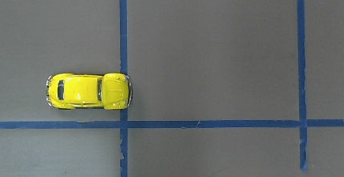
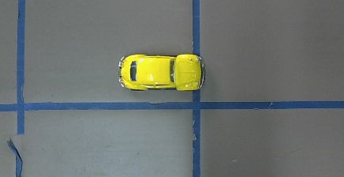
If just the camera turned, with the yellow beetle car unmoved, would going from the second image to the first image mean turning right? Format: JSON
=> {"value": "yes"}
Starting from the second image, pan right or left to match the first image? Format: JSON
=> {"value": "right"}
